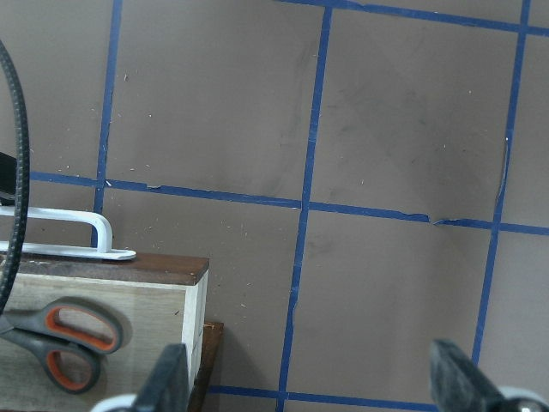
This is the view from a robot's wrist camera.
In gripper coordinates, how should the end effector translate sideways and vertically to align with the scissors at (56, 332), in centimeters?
It's 20.5 cm left and 7.0 cm down in the gripper's frame.
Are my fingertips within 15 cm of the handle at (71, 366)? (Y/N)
N
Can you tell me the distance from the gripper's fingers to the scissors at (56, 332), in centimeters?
Looks like 28.0 cm.
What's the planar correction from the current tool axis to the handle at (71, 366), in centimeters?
To center the handle at (71, 366) on the tool axis, the gripper moves 19.5 cm left and 10.4 cm down.
